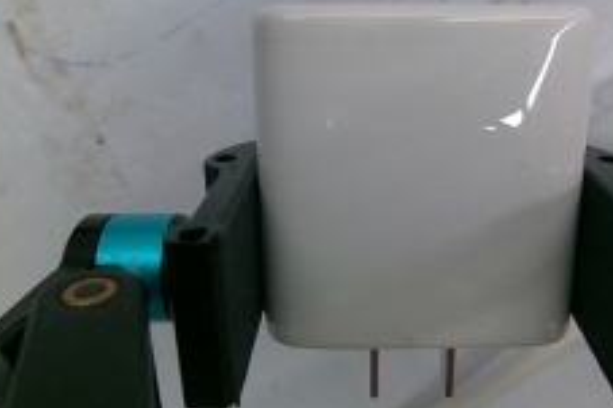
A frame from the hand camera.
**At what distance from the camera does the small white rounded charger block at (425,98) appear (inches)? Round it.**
4 inches

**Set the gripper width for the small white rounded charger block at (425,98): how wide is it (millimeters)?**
51 millimeters

